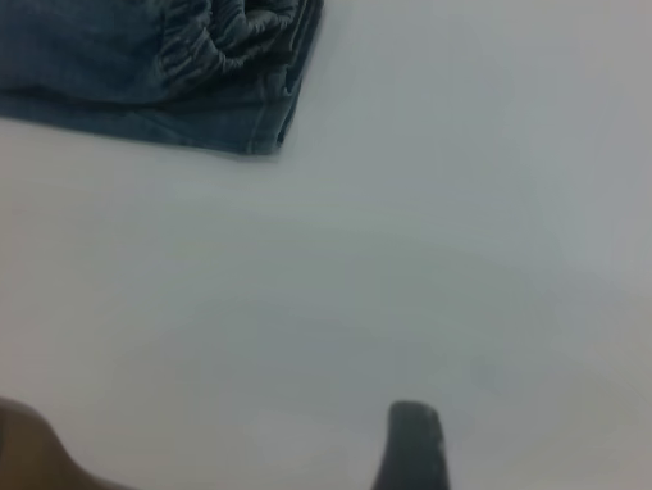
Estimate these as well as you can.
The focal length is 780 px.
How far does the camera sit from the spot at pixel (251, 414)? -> 47.8cm.
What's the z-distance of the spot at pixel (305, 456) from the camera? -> 46.4cm.
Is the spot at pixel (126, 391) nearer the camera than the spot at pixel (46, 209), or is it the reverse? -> The spot at pixel (126, 391).
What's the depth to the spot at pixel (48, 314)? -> 51.8cm.
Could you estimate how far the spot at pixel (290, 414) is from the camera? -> 47.5cm.
